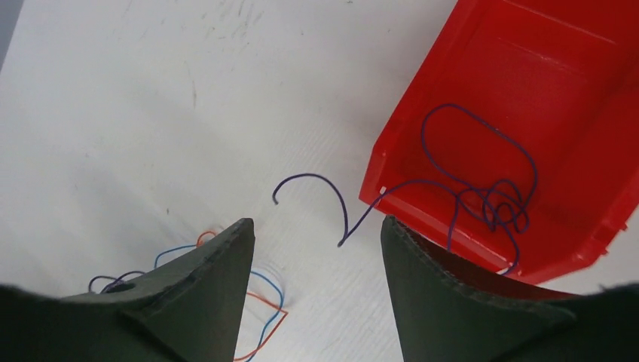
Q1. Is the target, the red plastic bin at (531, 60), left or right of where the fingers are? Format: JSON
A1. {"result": "right"}

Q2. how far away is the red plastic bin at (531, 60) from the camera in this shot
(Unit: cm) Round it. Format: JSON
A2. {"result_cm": 21}

